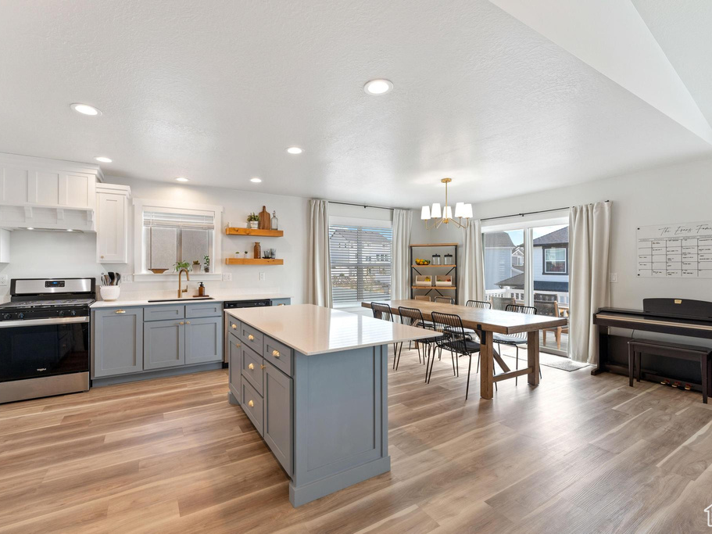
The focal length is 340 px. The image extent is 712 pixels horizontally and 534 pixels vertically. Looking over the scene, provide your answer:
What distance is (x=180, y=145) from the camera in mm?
3138

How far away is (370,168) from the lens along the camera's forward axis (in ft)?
13.2

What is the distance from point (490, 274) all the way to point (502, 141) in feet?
11.5

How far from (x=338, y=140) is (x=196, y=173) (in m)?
2.06

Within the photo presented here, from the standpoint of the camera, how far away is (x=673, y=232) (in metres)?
4.16

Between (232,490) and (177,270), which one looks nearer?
(232,490)

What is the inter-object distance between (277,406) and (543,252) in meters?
5.02

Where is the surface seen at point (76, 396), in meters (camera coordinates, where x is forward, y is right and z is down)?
(3.40, -2.89, 1.33)

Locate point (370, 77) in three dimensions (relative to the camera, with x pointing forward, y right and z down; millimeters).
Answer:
(2078, 80, -1143)

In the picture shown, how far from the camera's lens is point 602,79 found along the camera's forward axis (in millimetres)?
2136

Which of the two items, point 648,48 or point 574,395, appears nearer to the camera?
point 648,48

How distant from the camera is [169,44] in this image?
172cm

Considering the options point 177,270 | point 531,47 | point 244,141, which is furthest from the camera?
point 177,270

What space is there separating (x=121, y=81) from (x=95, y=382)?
3.26 meters

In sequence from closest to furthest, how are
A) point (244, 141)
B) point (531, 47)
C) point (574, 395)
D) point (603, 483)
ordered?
point (531, 47) → point (603, 483) → point (244, 141) → point (574, 395)

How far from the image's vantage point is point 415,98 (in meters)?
2.35

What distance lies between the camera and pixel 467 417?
306 cm

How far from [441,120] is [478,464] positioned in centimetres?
250

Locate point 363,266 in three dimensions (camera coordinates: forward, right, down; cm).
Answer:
(634, 11, -1)

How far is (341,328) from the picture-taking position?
94.9 inches

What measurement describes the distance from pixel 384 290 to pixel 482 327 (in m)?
3.16

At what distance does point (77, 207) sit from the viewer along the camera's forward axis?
11.6ft

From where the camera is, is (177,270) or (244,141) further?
(177,270)
